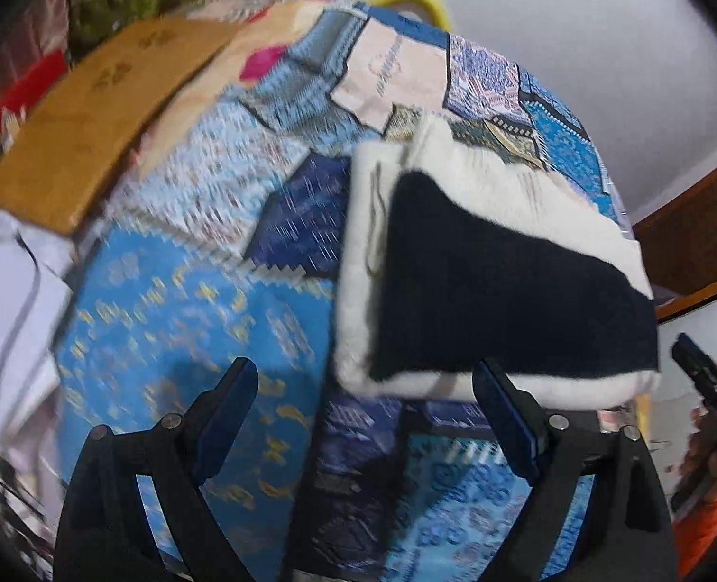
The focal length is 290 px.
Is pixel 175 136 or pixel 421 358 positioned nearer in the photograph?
pixel 421 358

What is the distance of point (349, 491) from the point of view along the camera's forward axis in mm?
121

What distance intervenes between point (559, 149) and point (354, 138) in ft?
1.371

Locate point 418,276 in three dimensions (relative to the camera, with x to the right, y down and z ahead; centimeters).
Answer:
(2.9, -0.7, 14.0)

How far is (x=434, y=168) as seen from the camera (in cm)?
16.4

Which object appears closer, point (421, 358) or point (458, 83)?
point (421, 358)

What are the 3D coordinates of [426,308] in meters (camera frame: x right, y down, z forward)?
(0.032, 0.008, 0.136)

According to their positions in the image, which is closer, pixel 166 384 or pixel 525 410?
pixel 525 410

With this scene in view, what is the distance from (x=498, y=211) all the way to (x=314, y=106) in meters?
0.253

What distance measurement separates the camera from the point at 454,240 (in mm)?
148

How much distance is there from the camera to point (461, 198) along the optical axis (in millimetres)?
178

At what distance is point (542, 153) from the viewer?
0.341 m

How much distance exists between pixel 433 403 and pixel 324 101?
1.130 ft

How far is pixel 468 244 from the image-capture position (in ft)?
0.491

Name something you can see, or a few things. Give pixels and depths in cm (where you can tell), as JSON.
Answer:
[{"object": "blue patchwork bedspread", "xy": [175, 309], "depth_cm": 16.1}, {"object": "brown cardboard sheet", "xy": [80, 129]}, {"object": "dark navy panel", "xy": [497, 290], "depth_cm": 14.5}]

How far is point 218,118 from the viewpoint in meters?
0.201

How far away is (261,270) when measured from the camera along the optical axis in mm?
192

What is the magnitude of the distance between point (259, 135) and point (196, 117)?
0.085m
